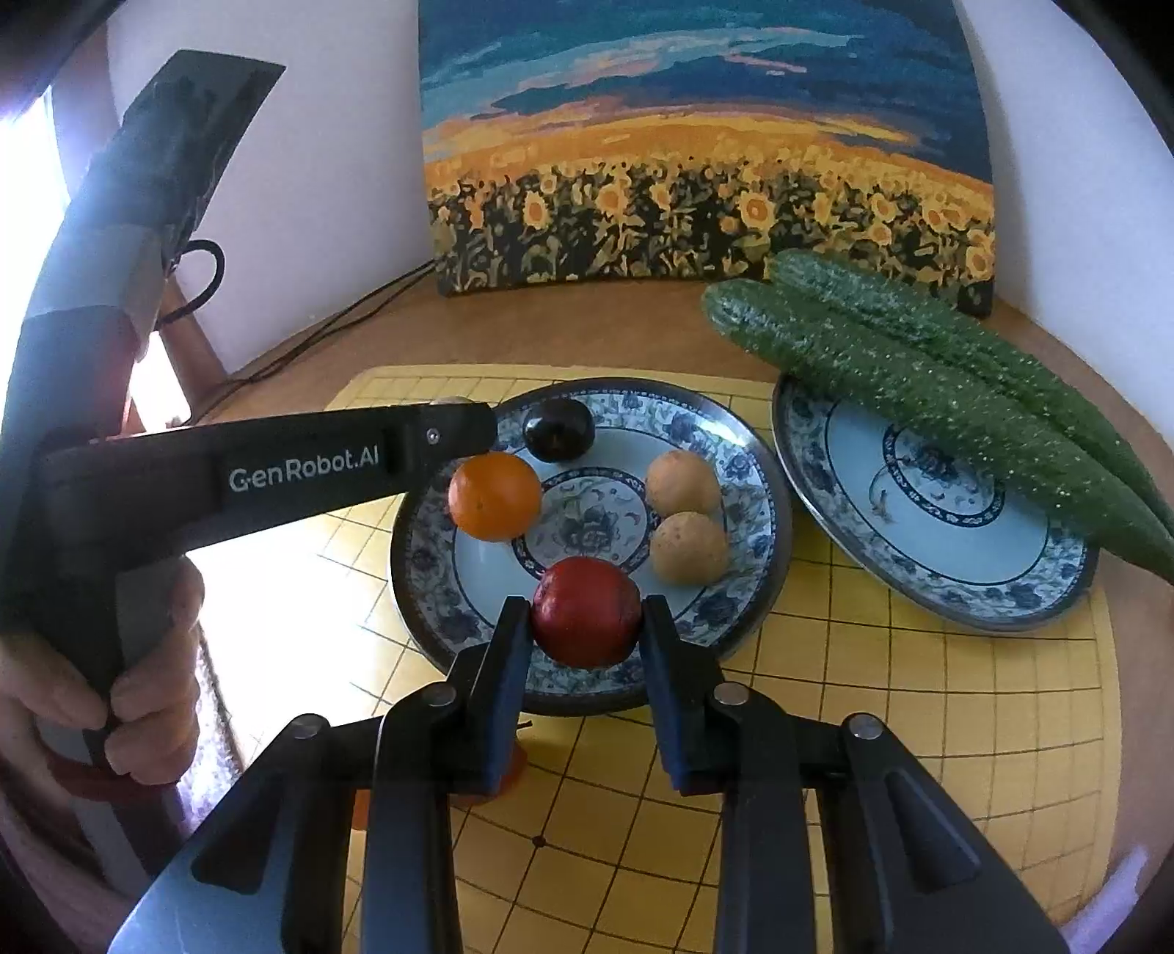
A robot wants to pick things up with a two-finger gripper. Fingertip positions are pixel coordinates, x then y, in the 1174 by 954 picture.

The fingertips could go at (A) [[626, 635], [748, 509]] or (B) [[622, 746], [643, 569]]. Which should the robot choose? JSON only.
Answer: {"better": "A", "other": "finger_hits_object"}

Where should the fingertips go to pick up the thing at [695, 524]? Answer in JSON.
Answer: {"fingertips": [[631, 607], [738, 524]]}

